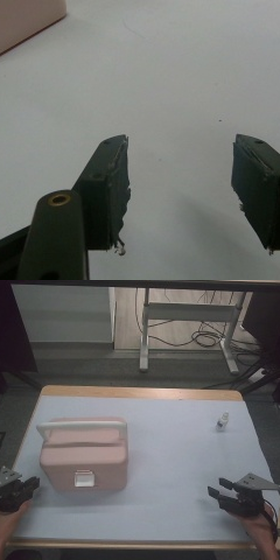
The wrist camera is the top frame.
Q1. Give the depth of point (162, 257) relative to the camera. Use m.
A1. roughly 0.119 m

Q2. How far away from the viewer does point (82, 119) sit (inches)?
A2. roughly 7.5 in

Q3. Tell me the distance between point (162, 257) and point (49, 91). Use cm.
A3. roughly 16.3 cm

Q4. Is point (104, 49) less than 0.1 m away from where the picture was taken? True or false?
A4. false

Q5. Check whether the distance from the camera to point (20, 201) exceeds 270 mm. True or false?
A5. false

